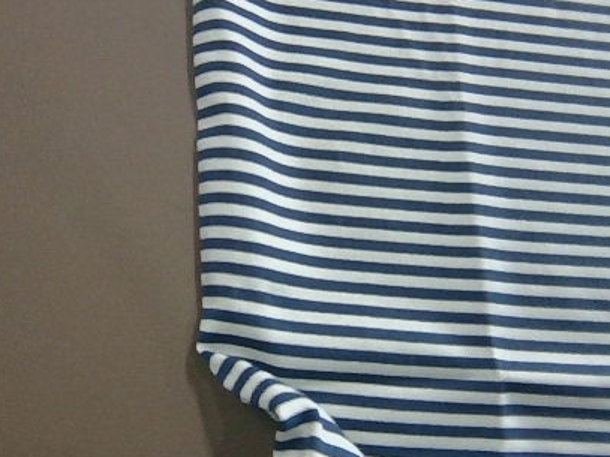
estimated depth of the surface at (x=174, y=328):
7.4 in
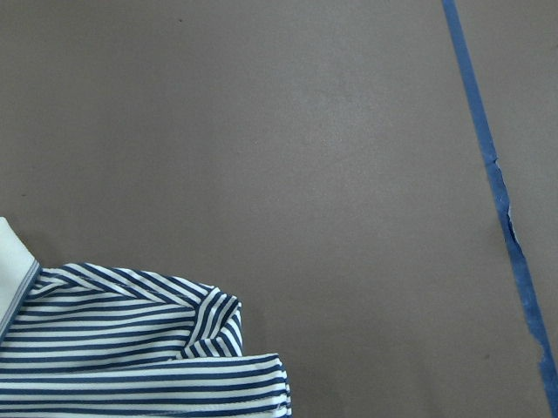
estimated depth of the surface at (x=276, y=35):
12.6 in
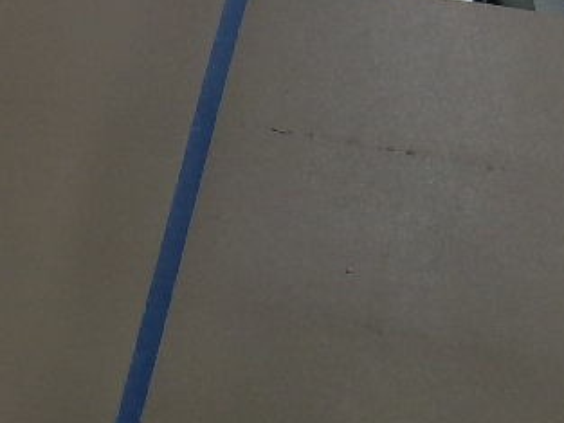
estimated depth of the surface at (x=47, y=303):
13.8 in
